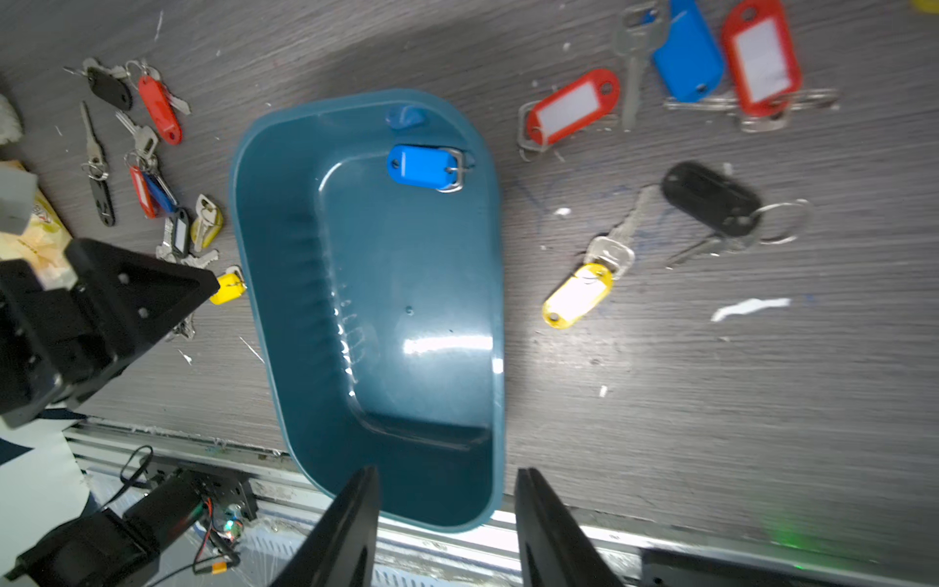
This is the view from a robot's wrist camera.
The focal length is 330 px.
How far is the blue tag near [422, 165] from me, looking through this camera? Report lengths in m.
0.204 m
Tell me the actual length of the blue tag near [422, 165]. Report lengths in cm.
5.1 cm
